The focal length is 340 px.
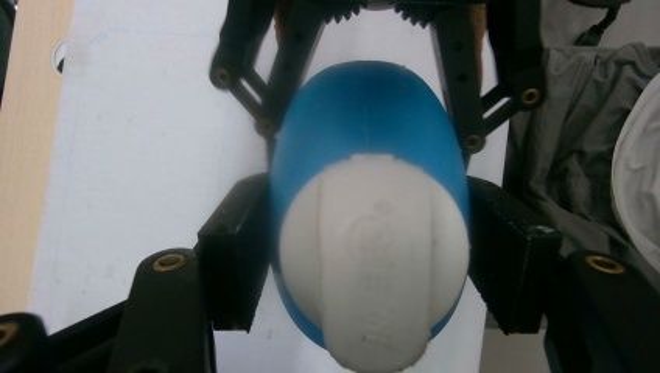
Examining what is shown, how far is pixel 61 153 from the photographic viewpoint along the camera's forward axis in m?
0.387

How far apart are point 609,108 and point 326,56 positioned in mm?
369

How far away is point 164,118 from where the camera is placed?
380mm

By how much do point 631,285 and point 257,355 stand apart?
0.367m

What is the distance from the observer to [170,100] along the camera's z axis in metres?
0.380

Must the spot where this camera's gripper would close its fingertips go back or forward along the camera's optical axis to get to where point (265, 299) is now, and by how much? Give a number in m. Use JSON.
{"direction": "forward", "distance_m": 0.249}

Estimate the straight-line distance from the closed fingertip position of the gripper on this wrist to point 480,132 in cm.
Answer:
5.1

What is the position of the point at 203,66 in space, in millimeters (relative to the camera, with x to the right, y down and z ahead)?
(-143, -136, 379)

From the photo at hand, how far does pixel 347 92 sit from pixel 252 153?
306 millimetres

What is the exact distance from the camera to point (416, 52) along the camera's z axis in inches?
14.38

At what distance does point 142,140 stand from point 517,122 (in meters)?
0.492

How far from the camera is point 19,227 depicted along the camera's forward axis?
0.404 meters

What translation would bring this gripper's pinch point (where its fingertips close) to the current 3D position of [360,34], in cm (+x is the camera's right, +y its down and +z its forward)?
(2.3, -17.4, 25.5)

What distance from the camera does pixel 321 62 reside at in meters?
0.370

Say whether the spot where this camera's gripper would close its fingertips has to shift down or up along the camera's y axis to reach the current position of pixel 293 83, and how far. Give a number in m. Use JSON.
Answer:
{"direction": "up", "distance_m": 0.043}

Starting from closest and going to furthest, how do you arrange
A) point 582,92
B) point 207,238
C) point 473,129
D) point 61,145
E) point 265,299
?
point 207,238, point 473,129, point 265,299, point 61,145, point 582,92

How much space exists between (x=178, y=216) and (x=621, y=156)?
0.529 m

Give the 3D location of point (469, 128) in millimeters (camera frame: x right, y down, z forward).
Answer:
(48, -20, 118)

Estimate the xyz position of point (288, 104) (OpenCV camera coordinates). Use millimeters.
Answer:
(-15, -29, 121)

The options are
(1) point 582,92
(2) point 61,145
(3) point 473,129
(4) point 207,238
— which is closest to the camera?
(4) point 207,238

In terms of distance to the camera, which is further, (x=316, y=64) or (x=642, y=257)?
(x=642, y=257)

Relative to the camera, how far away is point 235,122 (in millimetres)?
374

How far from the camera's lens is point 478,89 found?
4.31 inches

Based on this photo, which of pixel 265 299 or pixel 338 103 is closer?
pixel 338 103

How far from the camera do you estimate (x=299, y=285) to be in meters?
0.064

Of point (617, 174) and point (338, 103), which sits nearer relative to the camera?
point (338, 103)

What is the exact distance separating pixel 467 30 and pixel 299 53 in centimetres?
5.2
